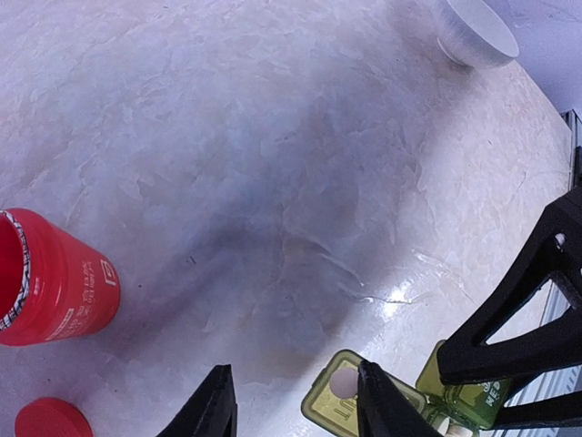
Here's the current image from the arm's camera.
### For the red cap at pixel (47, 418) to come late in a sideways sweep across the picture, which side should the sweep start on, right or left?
right

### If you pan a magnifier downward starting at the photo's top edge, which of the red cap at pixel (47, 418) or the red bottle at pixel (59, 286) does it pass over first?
the red bottle

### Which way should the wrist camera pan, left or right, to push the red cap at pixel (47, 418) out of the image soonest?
right

